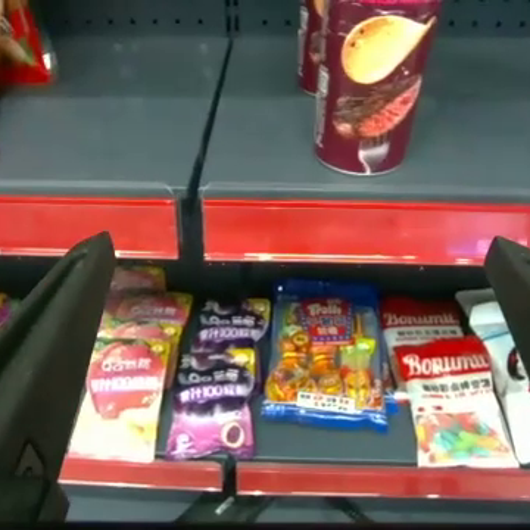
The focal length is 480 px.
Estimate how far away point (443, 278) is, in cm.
77.1
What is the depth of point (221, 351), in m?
0.70
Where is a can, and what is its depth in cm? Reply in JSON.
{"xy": [377, 30], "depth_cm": 26.3}
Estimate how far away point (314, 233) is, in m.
0.31
